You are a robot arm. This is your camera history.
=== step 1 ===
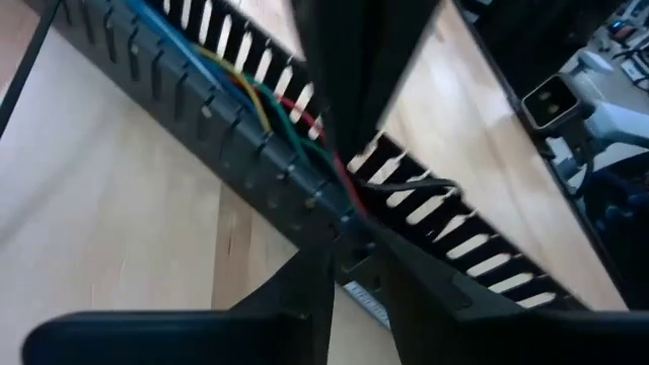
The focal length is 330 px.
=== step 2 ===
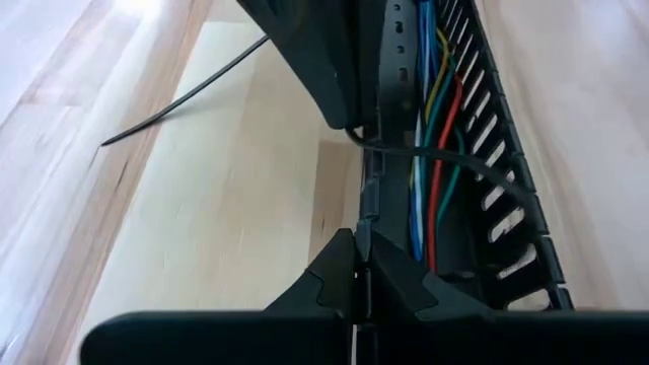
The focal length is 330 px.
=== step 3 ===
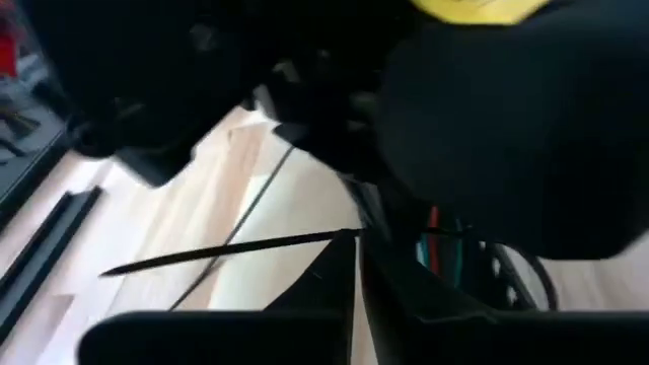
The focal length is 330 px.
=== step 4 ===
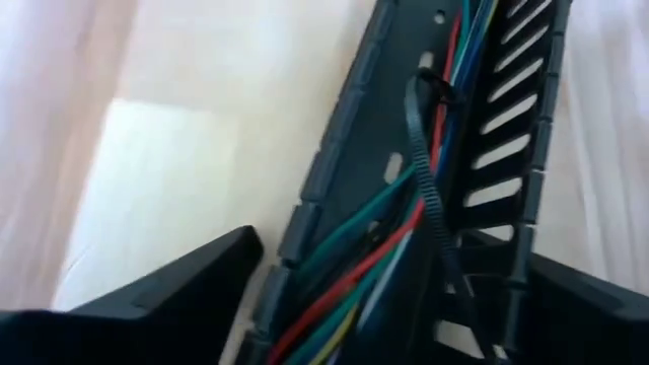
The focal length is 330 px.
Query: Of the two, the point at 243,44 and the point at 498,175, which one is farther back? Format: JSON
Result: {"value": "point at 243,44"}
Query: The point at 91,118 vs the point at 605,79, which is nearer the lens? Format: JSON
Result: {"value": "point at 91,118"}
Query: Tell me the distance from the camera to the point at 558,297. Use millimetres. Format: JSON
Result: {"value_mm": 67}
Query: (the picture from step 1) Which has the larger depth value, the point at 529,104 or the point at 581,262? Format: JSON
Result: {"value": "point at 529,104"}
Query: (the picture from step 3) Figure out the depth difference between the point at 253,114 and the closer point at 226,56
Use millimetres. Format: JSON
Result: {"value_mm": 272}
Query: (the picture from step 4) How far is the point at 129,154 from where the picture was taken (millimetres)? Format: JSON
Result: {"value_mm": 105}
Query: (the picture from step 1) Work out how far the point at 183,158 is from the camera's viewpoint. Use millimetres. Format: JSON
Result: {"value_mm": 160}
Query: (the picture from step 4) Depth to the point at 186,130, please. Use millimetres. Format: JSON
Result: {"value_mm": 109}
